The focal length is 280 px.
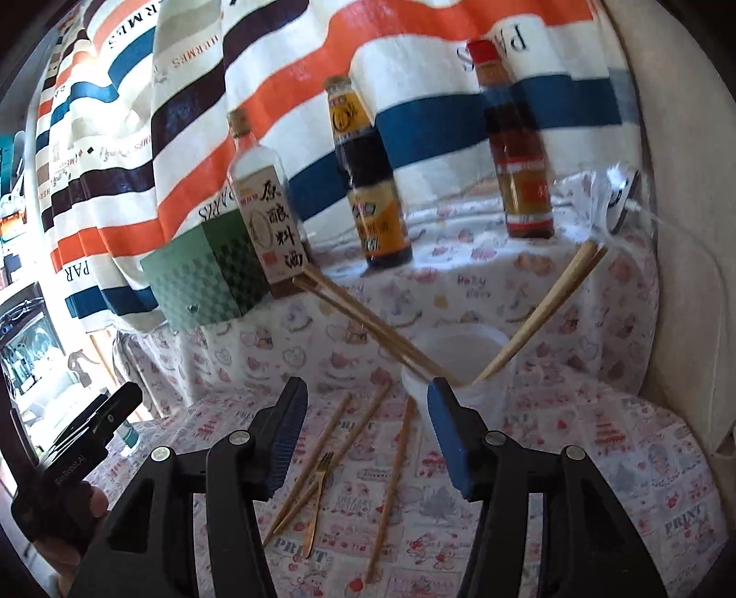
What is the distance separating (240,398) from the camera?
1.391ft

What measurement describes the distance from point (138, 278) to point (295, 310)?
0.355 meters

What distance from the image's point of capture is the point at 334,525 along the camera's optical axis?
198 mm

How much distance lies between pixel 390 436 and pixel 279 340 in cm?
19.0

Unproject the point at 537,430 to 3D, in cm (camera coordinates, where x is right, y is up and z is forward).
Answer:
(16.9, -12.0, 22.8)

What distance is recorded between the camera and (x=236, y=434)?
2.93 inches

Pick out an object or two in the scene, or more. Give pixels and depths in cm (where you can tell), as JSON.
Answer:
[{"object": "translucent white cup", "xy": [460, 354], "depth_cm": 26.2}, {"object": "small fork", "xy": [319, 488], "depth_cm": 23.7}, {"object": "pale board", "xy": [689, 276]}, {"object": "plugged charger", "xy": [620, 198]}]

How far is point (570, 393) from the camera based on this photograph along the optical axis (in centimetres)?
24.9

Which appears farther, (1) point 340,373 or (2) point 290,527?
(1) point 340,373

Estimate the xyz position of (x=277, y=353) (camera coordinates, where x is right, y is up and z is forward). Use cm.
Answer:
(-12.5, -6.0, 37.4)

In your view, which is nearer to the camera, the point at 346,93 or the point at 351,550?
the point at 351,550

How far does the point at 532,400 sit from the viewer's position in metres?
0.265

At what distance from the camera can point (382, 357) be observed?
34.8 cm

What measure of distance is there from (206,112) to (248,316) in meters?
0.334

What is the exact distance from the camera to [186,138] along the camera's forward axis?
307 millimetres

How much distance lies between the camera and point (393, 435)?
0.941ft

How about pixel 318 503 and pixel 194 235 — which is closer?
pixel 318 503

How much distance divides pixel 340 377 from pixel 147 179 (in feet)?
1.729
